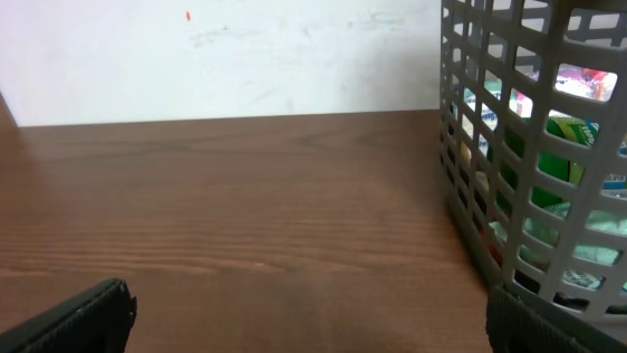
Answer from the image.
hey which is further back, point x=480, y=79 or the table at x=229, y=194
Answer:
The table at x=229, y=194
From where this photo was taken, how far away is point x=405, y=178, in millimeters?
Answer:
440 mm
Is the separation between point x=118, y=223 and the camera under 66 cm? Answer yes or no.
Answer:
Yes
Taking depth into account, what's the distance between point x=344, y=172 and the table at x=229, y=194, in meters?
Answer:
0.145 m
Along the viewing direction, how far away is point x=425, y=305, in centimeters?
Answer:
28.8 cm
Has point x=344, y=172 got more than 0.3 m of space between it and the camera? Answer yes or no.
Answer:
Yes
